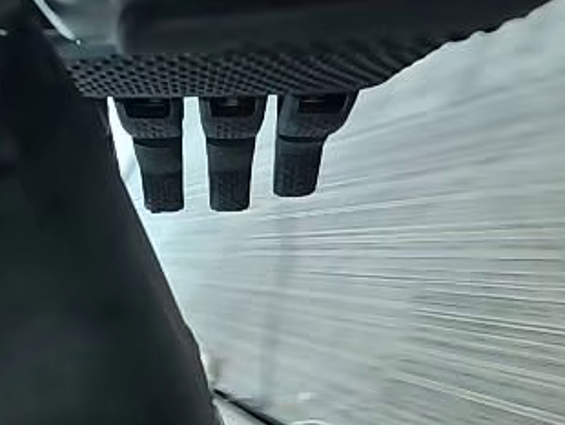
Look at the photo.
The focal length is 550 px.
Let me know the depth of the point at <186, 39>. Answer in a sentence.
It's 5.9 centimeters away.
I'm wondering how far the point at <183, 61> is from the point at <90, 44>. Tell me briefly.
About 1.6 centimeters, straight-line.
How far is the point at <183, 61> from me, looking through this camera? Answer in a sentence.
I'd say 7.4 centimeters.
